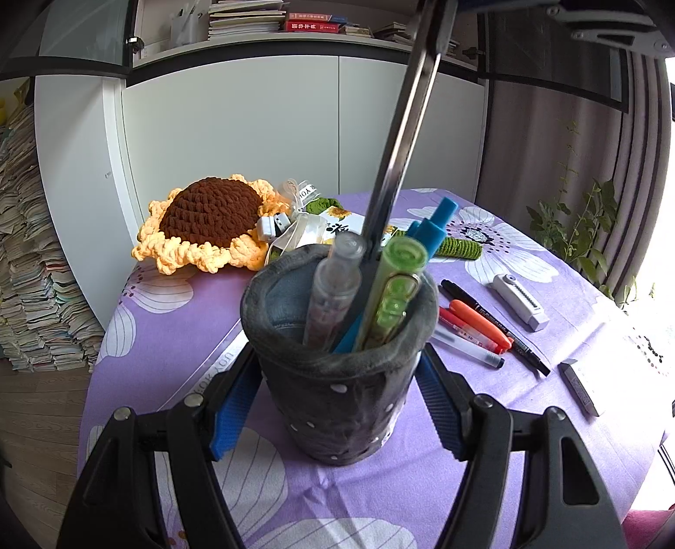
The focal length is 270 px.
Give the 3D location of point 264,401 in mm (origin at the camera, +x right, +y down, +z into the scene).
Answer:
(-47, 81, 154)

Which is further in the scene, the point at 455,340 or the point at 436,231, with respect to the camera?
the point at 455,340

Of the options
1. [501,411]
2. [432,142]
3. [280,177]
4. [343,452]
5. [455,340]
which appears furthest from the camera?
[432,142]

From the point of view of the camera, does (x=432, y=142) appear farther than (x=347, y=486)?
Yes

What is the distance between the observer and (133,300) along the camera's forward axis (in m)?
0.23

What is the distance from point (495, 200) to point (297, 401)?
995 mm

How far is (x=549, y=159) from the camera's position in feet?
1.83

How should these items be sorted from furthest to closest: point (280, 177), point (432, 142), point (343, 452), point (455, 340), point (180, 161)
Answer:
point (432, 142) > point (280, 177) > point (180, 161) > point (455, 340) > point (343, 452)

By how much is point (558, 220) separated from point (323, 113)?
0.66 metres

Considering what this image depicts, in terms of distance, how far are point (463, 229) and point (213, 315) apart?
0.34 meters

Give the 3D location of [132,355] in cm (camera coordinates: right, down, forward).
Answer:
(-17.9, 6.9, 17.5)

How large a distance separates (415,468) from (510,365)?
112mm

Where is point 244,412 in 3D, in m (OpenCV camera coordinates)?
(-0.036, 0.052, 0.088)

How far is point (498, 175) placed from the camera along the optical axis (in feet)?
2.55

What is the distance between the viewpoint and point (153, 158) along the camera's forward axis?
1.523ft

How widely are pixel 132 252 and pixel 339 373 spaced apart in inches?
11.02

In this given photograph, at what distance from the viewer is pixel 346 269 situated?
0.07 metres

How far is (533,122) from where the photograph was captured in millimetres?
567

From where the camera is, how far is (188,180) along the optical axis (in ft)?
1.74

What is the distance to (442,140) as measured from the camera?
704 mm

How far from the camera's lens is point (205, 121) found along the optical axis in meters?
0.47

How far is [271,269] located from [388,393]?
6.3 cm

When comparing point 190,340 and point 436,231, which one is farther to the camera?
point 190,340
